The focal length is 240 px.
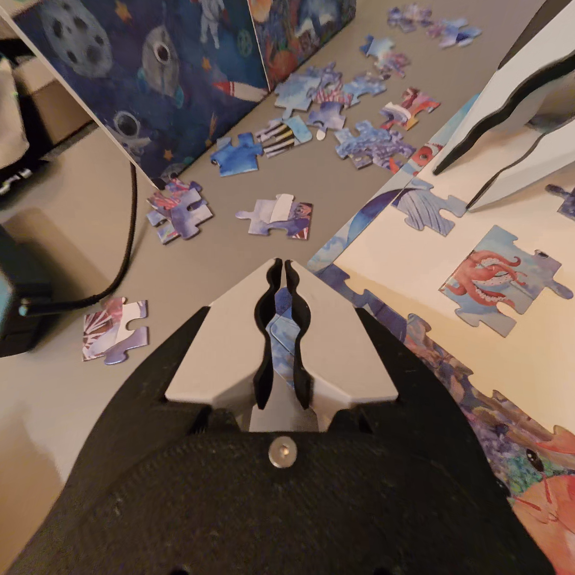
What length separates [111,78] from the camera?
0.15 meters

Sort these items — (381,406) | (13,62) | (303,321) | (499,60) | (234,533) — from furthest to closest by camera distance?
(13,62) > (499,60) > (303,321) > (381,406) > (234,533)

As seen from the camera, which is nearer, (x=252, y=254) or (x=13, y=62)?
(x=252, y=254)

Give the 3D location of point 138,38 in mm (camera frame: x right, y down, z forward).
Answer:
(-95, -159, 154)

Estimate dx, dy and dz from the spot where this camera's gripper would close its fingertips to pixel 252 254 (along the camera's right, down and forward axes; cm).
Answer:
(-2.7, -1.1, 3.5)

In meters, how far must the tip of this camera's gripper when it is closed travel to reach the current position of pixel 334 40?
0.29

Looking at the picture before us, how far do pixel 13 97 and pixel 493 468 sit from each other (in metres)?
0.51

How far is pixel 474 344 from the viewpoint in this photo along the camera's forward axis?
0.15m

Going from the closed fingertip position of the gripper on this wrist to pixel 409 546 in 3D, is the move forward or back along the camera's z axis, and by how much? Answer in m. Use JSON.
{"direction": "back", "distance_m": 0.114}

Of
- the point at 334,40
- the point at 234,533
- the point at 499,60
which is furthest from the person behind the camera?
the point at 334,40

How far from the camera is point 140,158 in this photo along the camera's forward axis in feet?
0.62

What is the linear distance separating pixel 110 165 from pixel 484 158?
331 mm

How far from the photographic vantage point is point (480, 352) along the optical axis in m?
0.15

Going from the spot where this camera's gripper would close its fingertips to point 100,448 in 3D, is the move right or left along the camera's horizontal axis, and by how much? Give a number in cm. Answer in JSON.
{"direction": "left", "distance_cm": 4.2}

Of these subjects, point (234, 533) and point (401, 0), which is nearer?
point (234, 533)

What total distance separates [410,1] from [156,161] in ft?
1.13

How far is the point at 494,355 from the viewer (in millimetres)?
149

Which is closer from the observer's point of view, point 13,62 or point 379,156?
point 379,156

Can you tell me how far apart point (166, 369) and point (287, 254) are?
0.13m

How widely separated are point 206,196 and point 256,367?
0.600ft

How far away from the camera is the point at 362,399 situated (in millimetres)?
64

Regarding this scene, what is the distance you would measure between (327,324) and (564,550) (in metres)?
0.17

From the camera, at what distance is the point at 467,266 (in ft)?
0.55

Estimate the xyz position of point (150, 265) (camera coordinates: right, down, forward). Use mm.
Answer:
(-108, -17, 191)

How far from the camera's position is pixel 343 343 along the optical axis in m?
0.08

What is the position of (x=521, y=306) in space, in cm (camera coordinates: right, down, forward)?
(15.2, 1.3, 15.7)

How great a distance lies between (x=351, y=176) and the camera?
20.5cm
